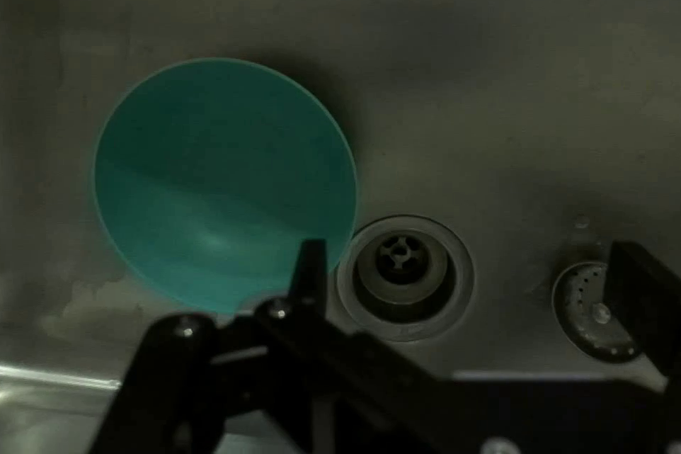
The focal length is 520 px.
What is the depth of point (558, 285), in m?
0.418
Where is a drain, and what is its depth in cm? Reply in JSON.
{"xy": [405, 277], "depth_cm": 44.6}
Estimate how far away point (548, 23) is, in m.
0.357
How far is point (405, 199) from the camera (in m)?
0.403
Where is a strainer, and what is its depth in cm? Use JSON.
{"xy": [590, 301], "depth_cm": 41.6}
